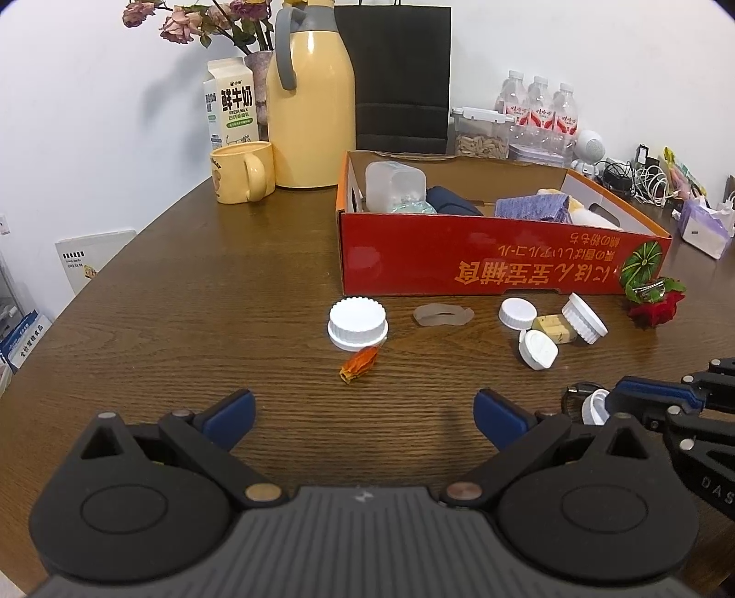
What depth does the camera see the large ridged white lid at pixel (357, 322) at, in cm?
22.0 cm.
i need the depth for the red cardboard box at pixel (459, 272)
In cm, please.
25.3 cm.
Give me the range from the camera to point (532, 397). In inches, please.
7.4 in.
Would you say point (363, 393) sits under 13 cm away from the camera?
No.
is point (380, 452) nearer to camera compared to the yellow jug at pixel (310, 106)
Yes.
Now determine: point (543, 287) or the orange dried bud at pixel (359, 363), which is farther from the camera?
Point (543, 287).
